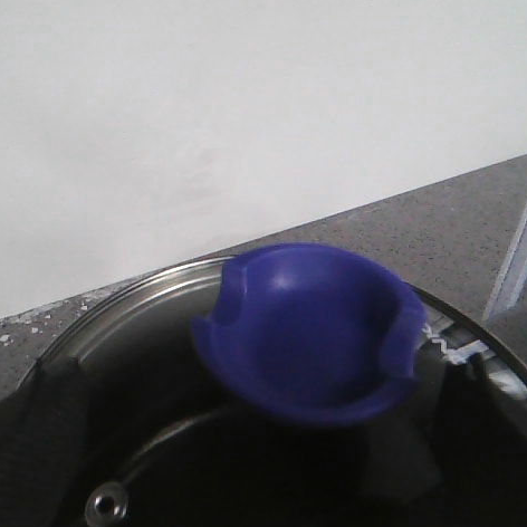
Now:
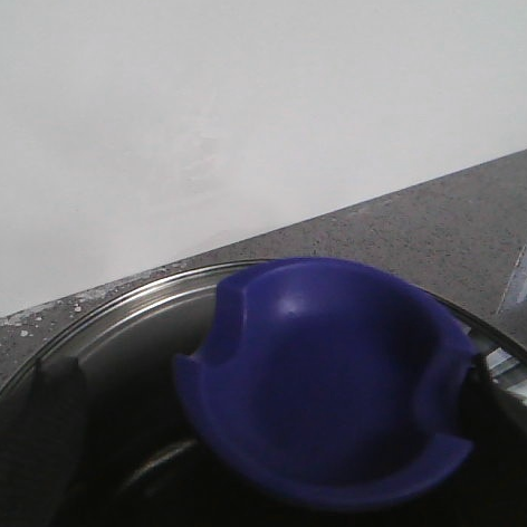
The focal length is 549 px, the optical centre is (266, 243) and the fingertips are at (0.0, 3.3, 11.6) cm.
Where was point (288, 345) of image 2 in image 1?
[279, 313]
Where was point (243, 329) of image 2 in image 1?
[244, 300]
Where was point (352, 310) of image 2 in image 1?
[331, 286]
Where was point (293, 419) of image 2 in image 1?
[281, 367]
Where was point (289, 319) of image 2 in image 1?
[281, 293]
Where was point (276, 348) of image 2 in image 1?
[269, 315]
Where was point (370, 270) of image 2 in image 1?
[348, 254]
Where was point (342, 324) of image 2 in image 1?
[323, 297]
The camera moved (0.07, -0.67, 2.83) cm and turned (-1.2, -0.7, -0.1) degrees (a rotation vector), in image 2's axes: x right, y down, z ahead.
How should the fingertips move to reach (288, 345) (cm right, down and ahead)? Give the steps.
Match in image 1: (279, 313)
Lens distortion: small
Corrected for the turn = (279, 313) rotated by (1.2, 0.7, 0.1) degrees = (286, 301)
Disparity in y = 301 - 345 = -44 px
Pixels from centre = 301 - 243 = 58 px
Depth = (focal length · move down - pixels from centre · move ahead) / disparity = (549 · (-0.67) - 58 · 2.83) / (-44) = (-367.83 - 164.14) / (-44) = -531.97 / (-44) = 12.1 cm
Right of the camera = (x - centre x) · depth / focal length = (288 - 266) · 12.1 / 549 = 0.5 cm
Down from the camera = (y - centre y) · depth / focal length = (345 - 243) · 12.1 / 549 = 2.2 cm
Offset = (right, down, depth) - fingertips = (0.5, 2.2, 12.1) - (0.0, 3.3, 11.6) = (0.5, -1.1, 0.5) cm
Between the fingers? maybe
